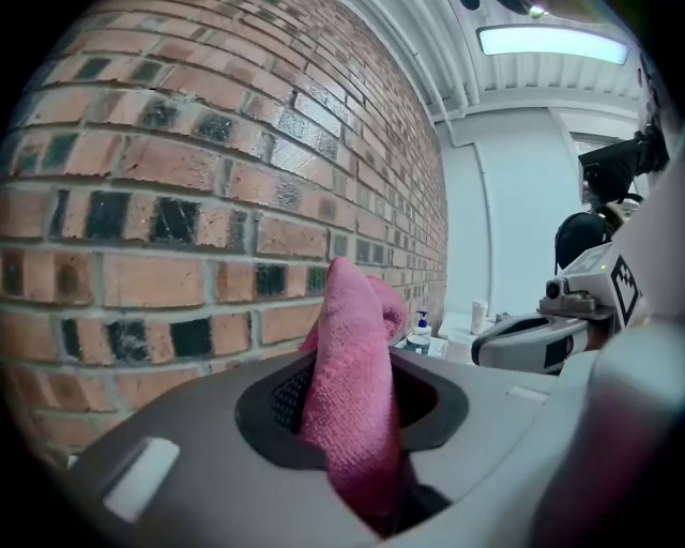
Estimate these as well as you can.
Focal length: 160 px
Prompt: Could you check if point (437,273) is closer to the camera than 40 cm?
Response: no

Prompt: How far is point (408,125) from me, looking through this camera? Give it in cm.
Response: Roughly 57.7 cm.

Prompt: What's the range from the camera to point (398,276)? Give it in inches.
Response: Roughly 19.5 in.

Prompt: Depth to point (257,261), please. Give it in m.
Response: It's about 0.185 m away.

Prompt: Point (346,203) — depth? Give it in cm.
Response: It's roughly 29.7 cm from the lens.

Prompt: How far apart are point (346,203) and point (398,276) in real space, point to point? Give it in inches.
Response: My estimate is 11.8 in.

